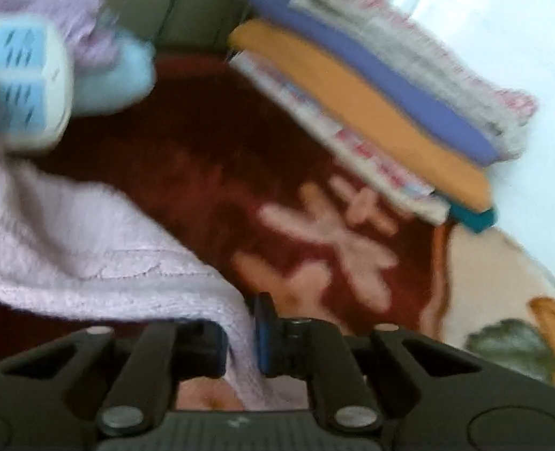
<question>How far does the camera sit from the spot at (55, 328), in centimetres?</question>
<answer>Its depth is about 15.2 cm.</answer>
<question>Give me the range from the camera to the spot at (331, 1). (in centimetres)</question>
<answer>The camera is 52.0 cm from the spot at (331, 1).</answer>
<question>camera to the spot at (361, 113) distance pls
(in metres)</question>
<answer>About 0.533 m.</answer>
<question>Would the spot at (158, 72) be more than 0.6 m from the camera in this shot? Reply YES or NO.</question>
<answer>NO</answer>
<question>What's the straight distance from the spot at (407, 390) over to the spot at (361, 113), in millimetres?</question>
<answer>~506 mm</answer>
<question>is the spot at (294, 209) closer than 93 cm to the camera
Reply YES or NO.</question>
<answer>YES</answer>
